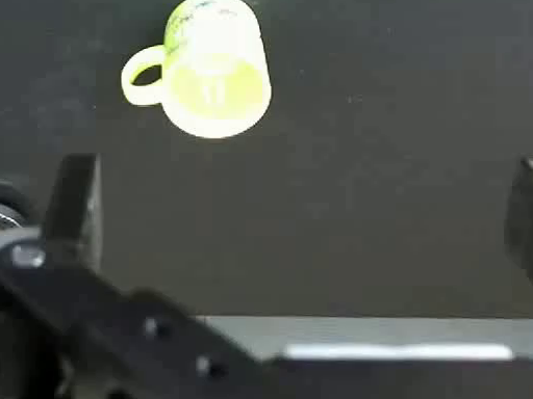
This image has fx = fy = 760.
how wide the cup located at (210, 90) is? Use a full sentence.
To grasp the cup located at (210, 90), the gripper must open about 4.3 inches.
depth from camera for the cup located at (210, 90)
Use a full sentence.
The photo places the cup located at (210, 90) at a depth of 25.6 inches.
